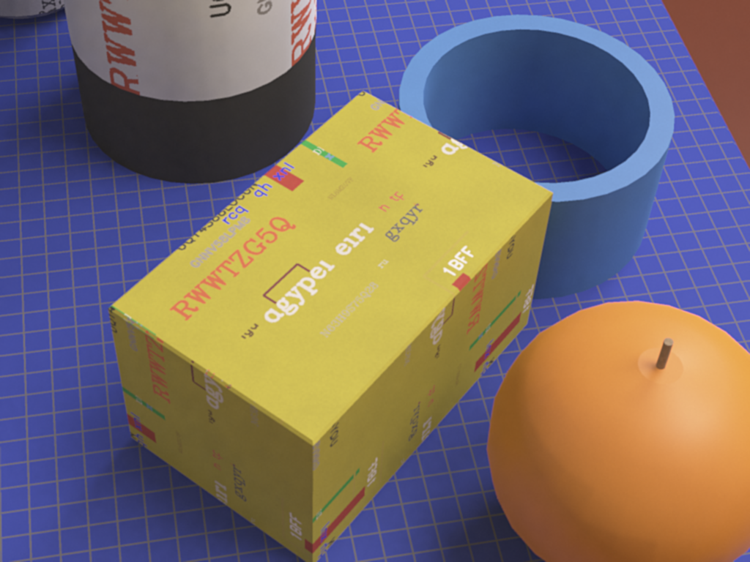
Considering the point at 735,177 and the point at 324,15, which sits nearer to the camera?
the point at 735,177

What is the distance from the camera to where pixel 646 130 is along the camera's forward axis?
1.479 ft

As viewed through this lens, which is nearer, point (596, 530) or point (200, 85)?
point (596, 530)

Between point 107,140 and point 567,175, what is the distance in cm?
16.8

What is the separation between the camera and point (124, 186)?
482mm

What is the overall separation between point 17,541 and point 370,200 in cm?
14.3

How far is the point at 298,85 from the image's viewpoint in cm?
47.8

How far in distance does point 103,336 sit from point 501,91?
0.171m

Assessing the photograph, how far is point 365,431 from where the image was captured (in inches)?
14.37

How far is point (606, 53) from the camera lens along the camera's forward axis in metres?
0.466

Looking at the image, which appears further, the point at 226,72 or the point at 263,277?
the point at 226,72

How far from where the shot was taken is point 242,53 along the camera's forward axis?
444 millimetres

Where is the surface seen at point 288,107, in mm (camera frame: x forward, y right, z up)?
(479, -31, 62)

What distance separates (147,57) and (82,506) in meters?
0.147

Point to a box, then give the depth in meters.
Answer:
(329,319), 0.363 meters

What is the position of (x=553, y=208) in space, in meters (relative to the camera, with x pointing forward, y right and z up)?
(0.420, 0.056, 0.023)

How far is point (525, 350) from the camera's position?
1.219 feet

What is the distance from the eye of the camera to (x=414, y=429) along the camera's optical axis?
1.315 feet
